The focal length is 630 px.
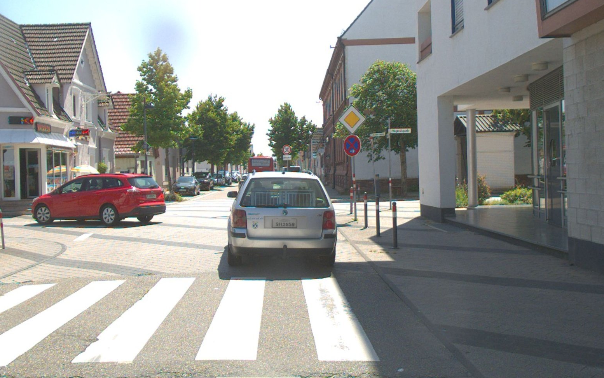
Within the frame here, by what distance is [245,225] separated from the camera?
9134 mm

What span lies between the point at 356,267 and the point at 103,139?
30464 millimetres

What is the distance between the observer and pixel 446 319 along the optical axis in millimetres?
6343

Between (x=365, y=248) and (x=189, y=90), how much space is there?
101 feet

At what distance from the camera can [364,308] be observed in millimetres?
6945

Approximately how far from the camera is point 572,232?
916cm

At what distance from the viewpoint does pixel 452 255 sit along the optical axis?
10.6 metres

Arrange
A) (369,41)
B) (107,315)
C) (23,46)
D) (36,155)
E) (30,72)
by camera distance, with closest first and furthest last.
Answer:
(107,315) → (30,72) → (23,46) → (36,155) → (369,41)

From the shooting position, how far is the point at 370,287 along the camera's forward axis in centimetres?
822

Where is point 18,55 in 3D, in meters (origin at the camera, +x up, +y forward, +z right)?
(6.01, 29.05, -13.39)

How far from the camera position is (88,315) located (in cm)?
674

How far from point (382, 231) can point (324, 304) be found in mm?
7822

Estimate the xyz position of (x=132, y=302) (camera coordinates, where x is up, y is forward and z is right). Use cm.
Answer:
(-125, 723, -195)

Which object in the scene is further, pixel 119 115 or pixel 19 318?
pixel 119 115

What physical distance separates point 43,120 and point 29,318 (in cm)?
2285

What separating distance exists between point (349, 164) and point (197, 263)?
30.8 meters

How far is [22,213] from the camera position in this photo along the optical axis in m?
25.8

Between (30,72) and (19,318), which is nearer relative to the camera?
(19,318)

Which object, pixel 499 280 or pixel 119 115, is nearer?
pixel 499 280

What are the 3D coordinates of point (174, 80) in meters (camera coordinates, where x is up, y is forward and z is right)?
(6.60, 39.72, -8.15)

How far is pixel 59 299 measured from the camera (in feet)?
25.2

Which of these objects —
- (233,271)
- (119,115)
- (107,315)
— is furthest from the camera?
(119,115)

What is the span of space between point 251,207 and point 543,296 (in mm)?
3992
